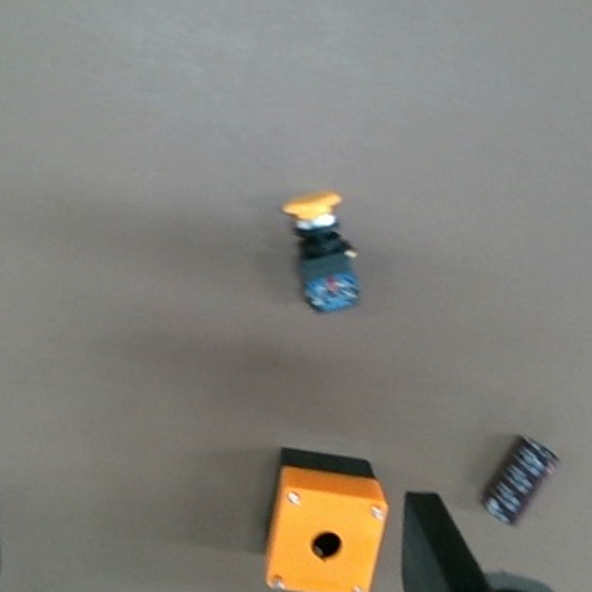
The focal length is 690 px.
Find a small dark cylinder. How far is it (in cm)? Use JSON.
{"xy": [521, 478], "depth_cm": 51.0}
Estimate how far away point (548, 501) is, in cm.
53.7
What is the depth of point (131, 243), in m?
0.496
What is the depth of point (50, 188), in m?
0.488
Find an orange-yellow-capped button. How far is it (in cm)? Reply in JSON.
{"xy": [325, 519], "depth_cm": 47.3}
